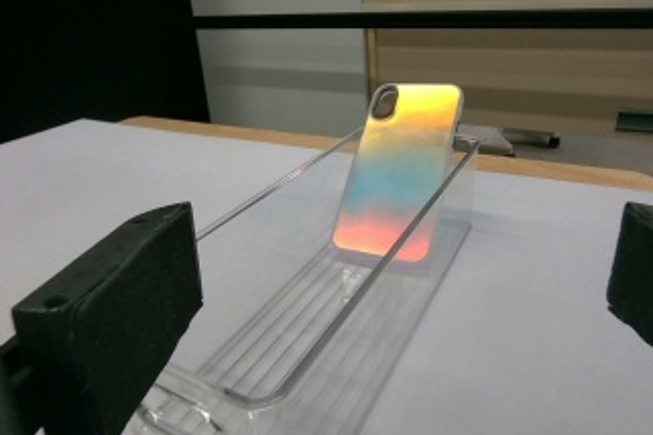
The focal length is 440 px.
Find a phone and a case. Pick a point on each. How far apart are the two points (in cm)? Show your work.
Phone: pixel (401, 163), depth ≈ 32.6 cm
Case: pixel (289, 348), depth ≈ 24.6 cm
Gap across the image ≈ 12.8 cm
Depth gap = 32.6 - 24.6 = 8.0 cm
Total distance = √(gap across the image² + depth gap²) = √(12.8² + 8.0²) = 15.1 cm
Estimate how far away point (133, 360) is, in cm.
6.9
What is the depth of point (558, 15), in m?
0.975
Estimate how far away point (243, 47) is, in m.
1.703
